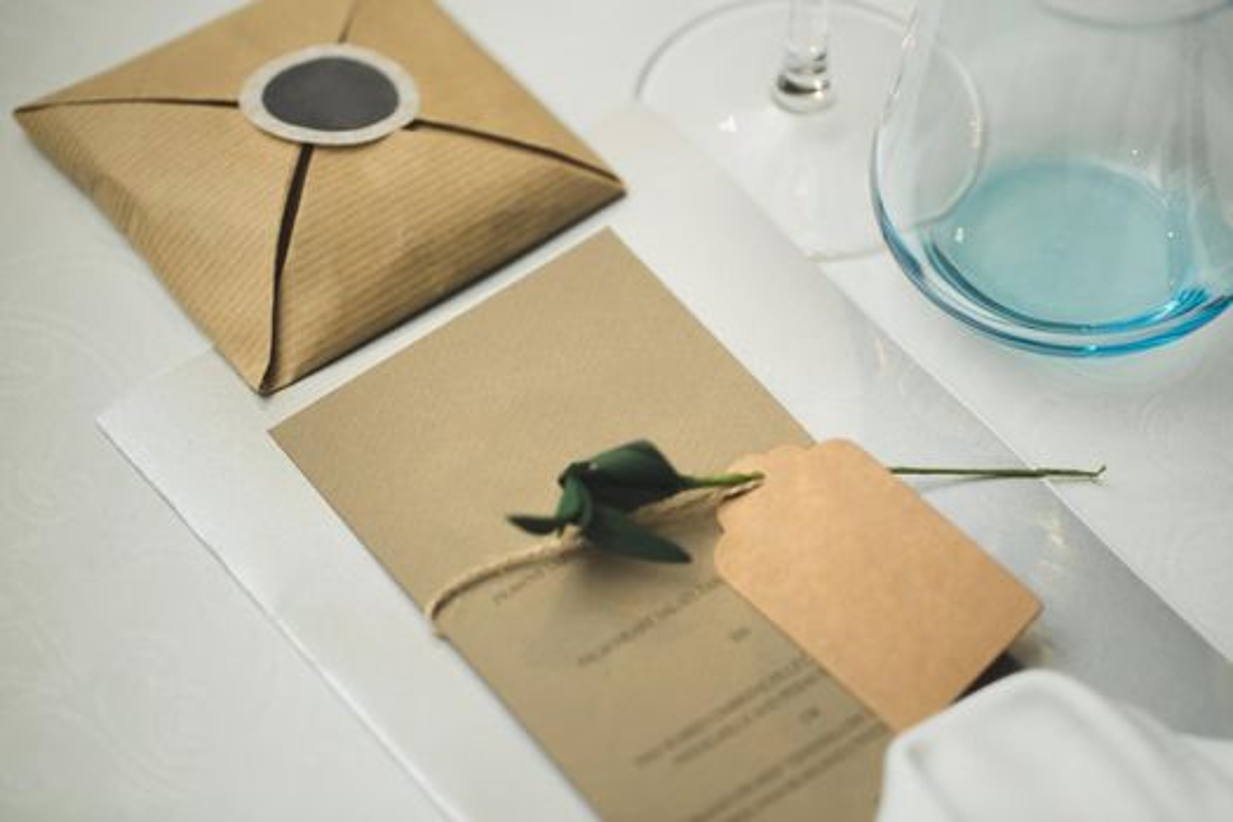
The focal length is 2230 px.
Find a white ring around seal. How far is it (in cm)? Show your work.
Pixel: (329, 137)
Endpoints: (240, 97), (419, 95)
Size in pixels = sqrt((419 - 240)^2 + (97 - 95)^2) = 179 px
True size ≈ 5.0 cm
Distance = focal length * true size / size in pixels = 2230 * 5.0 / 179 = 62.3 cm
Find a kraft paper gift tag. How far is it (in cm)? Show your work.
Pixel: (870, 578)
Endpoints: (736, 468), (985, 668)
Size in pixels = sqrt((985 - 736)^2 + (668 - 468)^2) = 319 px
True size ≈ 8.0 cm
Distance = focal length * true size / size in pixels = 2230 * 8.0 / 319 = 55.9 cm
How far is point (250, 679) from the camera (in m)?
0.563
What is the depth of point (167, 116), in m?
0.630
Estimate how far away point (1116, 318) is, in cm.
59.9
